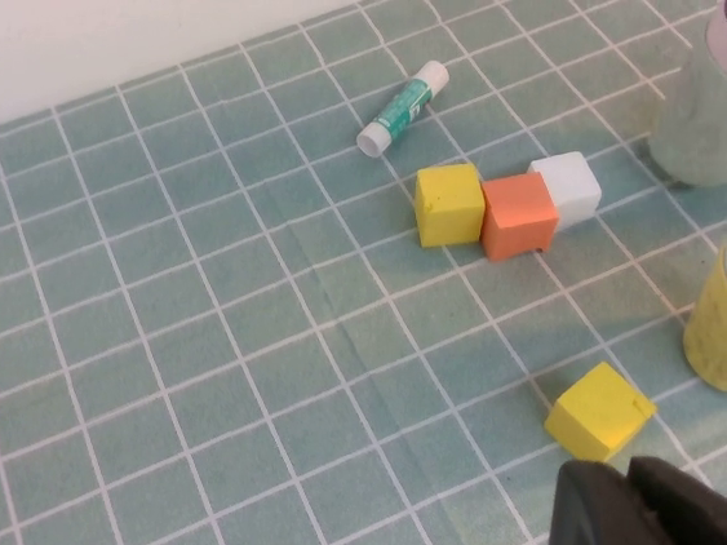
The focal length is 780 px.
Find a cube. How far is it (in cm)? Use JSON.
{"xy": [570, 181], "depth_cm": 46.6}
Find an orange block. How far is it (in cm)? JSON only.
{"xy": [522, 213], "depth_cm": 44.6}
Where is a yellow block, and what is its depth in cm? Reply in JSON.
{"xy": [602, 412], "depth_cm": 38.5}
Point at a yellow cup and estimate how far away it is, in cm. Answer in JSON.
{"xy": [705, 335], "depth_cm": 40.5}
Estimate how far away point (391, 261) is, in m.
0.477
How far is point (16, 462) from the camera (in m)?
0.424
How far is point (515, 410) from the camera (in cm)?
42.5
